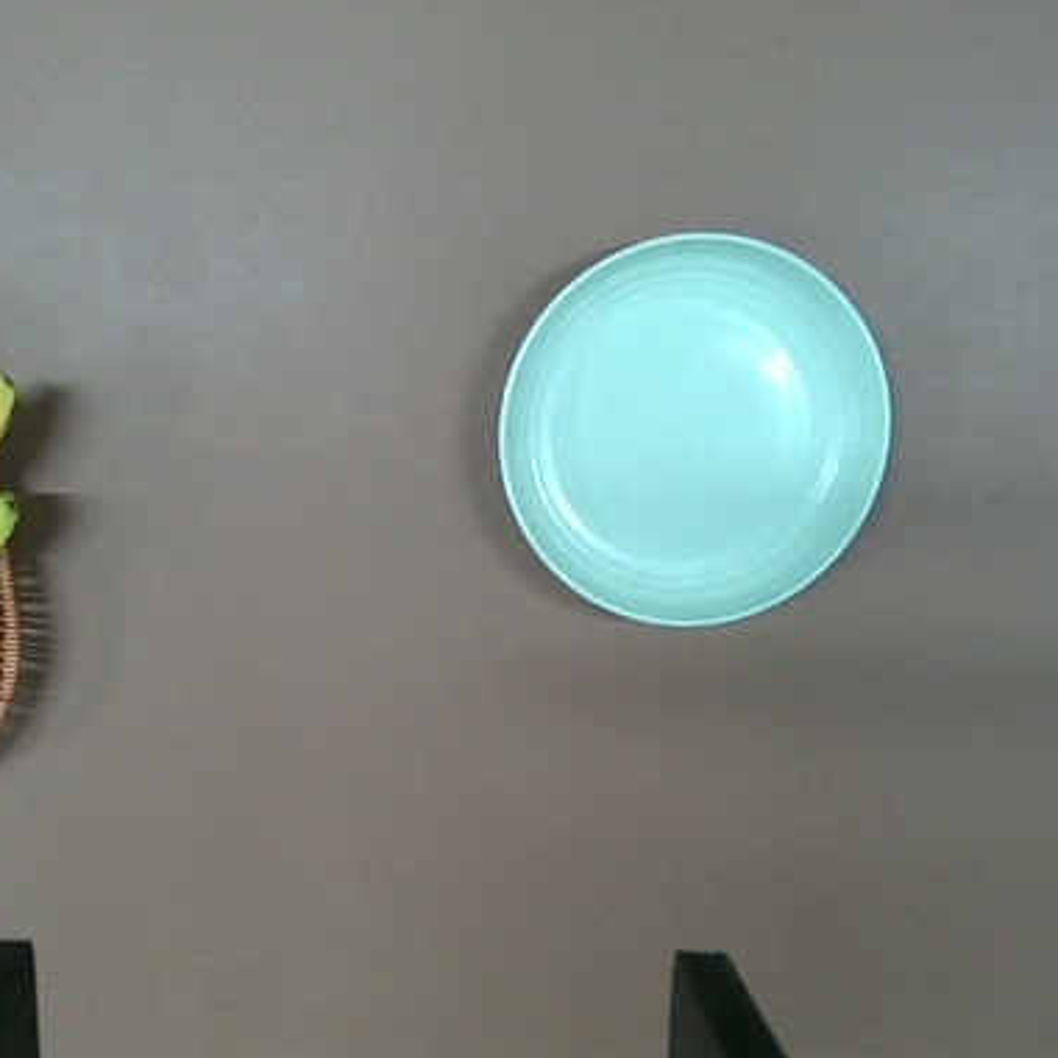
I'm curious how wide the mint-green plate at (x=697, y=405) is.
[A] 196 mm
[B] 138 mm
A
